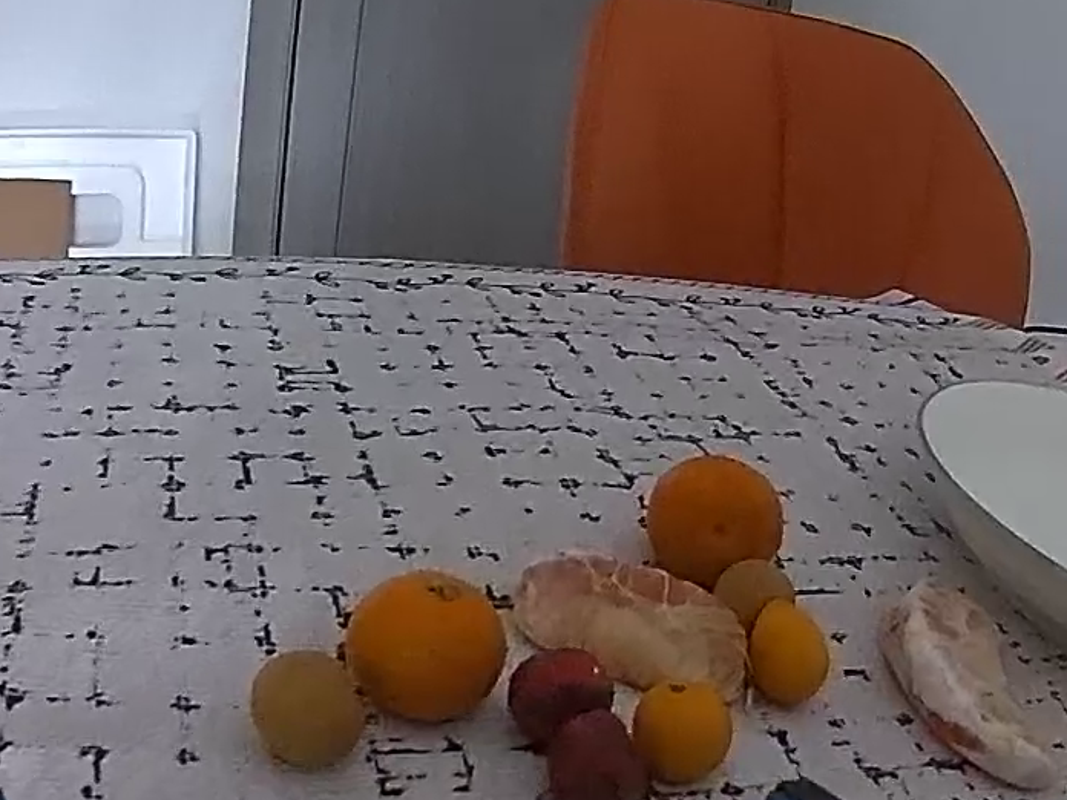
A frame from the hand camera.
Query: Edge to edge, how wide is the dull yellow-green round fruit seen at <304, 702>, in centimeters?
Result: 2.5 centimeters.
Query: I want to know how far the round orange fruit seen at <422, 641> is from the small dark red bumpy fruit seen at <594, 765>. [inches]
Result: 2.0 inches.
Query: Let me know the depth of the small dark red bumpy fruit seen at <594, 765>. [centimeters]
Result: 25.5 centimeters.
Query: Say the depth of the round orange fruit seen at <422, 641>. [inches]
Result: 10.8 inches.
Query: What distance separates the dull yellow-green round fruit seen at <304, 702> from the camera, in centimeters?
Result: 26.0 centimeters.
